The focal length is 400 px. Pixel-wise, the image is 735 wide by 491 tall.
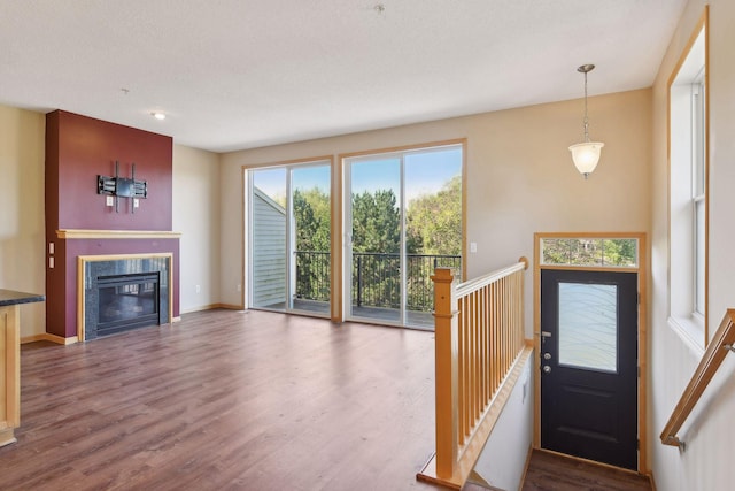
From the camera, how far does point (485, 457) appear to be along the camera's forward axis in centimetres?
248

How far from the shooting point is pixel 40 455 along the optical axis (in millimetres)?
2230

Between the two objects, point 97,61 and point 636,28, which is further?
point 97,61

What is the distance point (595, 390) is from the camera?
4047mm

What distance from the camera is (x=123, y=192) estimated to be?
17.2 feet

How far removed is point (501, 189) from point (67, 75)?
4.53m

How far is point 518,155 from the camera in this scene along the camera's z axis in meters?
4.57

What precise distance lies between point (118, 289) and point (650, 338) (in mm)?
6076

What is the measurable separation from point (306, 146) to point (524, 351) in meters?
4.21

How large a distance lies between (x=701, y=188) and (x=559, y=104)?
6.58ft

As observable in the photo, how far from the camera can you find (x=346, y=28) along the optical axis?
283 cm

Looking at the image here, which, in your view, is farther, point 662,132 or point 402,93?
point 402,93

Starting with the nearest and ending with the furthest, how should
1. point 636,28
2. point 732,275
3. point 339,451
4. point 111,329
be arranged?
point 732,275, point 339,451, point 636,28, point 111,329

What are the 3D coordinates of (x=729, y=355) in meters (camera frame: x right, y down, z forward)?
(1.53, 0.47, 1.68)

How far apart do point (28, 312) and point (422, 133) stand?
526cm

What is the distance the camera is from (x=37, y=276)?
4.77 metres

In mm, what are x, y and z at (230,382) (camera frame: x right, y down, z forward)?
(-1163, 1158, 3365)

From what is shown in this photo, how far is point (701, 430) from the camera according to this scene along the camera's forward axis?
2047 mm

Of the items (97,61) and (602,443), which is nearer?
(97,61)

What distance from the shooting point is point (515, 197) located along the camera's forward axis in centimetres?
458

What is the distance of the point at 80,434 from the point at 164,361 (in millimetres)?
1470

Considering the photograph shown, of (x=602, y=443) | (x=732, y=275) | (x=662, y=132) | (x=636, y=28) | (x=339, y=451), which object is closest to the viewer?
(x=732, y=275)

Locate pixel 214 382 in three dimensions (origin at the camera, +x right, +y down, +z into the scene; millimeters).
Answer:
(-1300, 1159, 3367)
